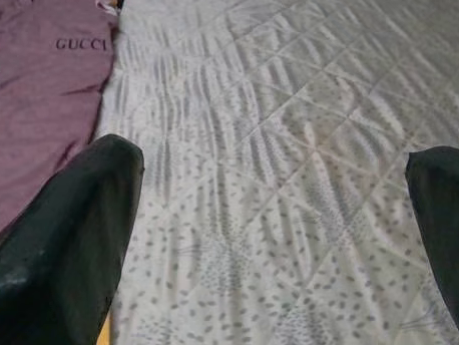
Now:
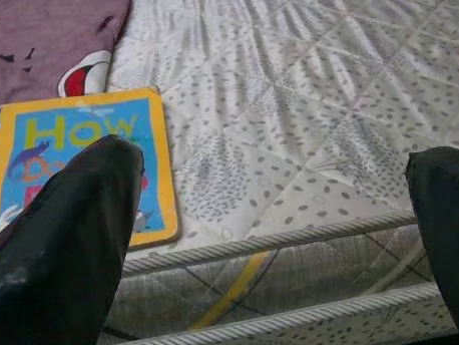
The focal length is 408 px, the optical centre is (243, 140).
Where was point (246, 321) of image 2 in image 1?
out of view
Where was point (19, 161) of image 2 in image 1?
out of view
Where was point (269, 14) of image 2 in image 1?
[236, 144]
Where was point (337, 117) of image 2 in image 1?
[288, 302]
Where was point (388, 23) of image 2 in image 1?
[355, 165]
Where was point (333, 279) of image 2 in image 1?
out of view
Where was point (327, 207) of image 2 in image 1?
out of view
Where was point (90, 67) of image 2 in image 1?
hidden
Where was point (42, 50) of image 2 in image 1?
out of view
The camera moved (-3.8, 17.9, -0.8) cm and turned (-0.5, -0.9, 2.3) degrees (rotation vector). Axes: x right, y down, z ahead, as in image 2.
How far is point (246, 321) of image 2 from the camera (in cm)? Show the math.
In image 1: out of view, so can't triangulate
Depth by eye ≈ 32.0 cm
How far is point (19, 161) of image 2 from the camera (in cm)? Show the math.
In image 1: out of view, so can't triangulate
Depth by eye ≈ 35.9 cm
